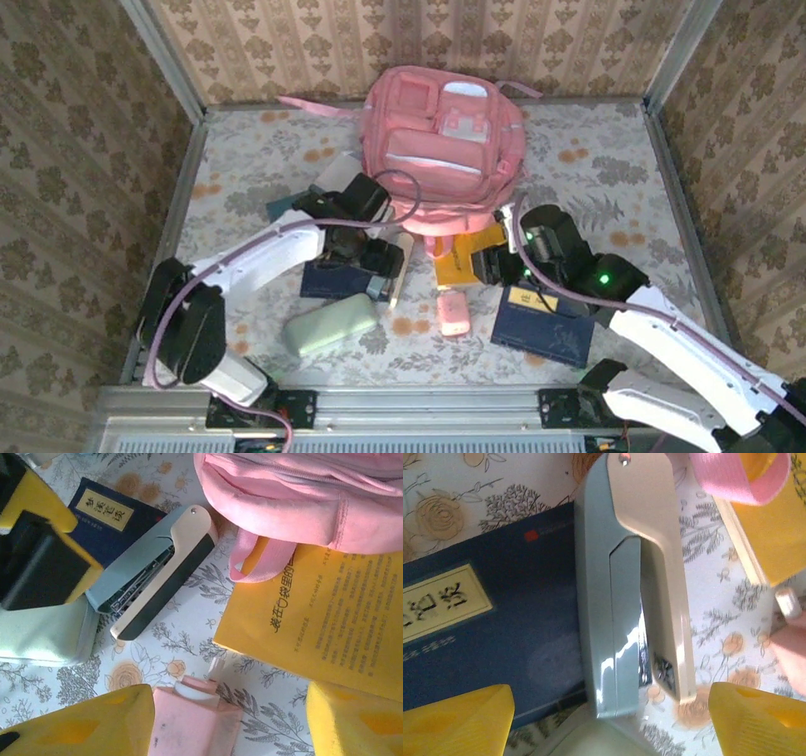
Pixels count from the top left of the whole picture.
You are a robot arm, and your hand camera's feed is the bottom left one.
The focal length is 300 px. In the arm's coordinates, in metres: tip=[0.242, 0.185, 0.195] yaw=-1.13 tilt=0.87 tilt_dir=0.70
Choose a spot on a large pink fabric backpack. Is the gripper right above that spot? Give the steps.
Large pink fabric backpack: pixel (323, 468)
Going straight down, the gripper lands at: (290, 702)
Offset right in the picture ≈ 0.049 m
Offset up in the picture ≈ 0.162 m
Picture right, in the arm's axes = (cos(yaw), sin(yaw)) = (cos(-1.13), sin(-1.13)) = (0.427, -0.904)
Picture up, in the arm's axes = (-sin(yaw), cos(yaw)) = (0.904, 0.427)
Move = offset right * picture right + offset up * picture up = 0.049 * (0.427, -0.904) + 0.162 * (0.904, 0.427) = (0.167, 0.025) m
Target = tip + move = (0.242, 0.185) + (0.167, 0.025) = (0.409, 0.210) m
Distance to move = sqrt(0.167^2 + 0.025^2) = 0.169 m
Lined up (within 0.02 m)? 0.169 >= 0.02, so no
